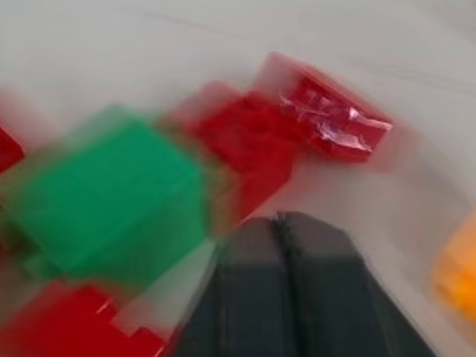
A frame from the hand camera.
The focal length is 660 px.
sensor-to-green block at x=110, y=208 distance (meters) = 0.144
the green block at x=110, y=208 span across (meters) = 0.043
